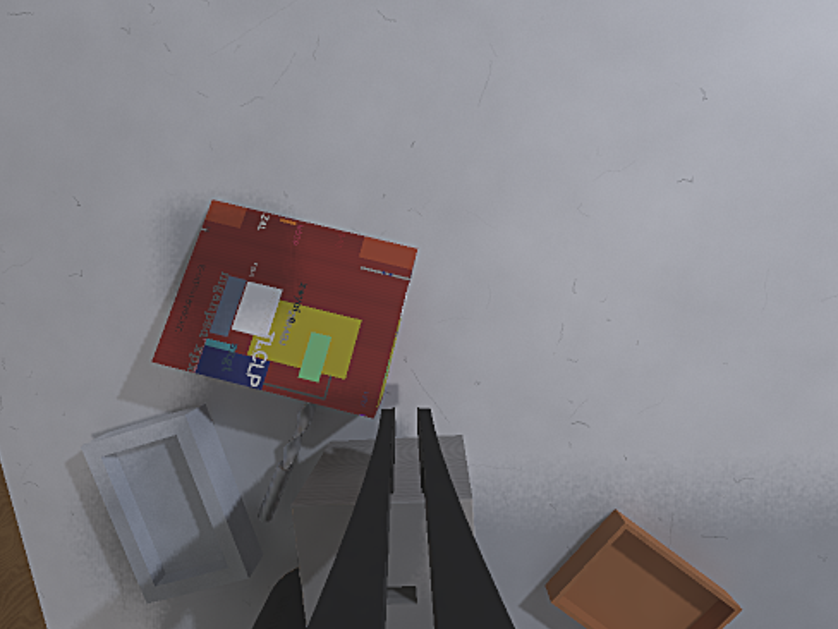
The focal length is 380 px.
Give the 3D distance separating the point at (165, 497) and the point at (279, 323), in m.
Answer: 0.12
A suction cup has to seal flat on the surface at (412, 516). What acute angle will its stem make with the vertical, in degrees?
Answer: 0
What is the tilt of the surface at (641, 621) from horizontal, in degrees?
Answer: 0
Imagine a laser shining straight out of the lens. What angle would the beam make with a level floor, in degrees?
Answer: 83
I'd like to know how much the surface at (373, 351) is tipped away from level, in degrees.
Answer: 18
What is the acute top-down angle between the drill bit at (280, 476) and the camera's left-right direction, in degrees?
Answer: 67
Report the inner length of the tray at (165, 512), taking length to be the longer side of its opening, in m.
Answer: 0.07
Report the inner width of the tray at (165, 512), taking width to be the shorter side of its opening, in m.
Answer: 0.04
